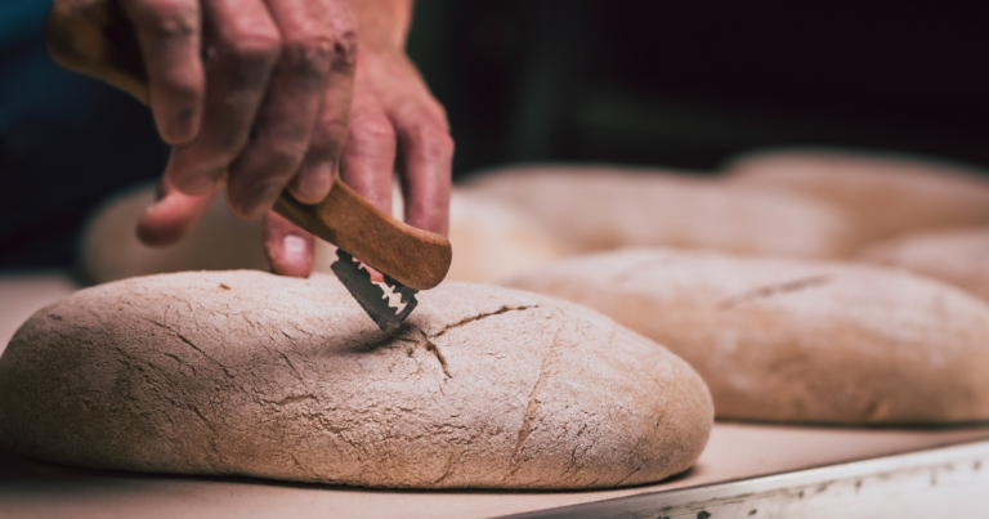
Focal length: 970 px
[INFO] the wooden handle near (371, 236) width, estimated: 2.4 cm.
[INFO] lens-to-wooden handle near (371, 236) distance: 43.8 cm.
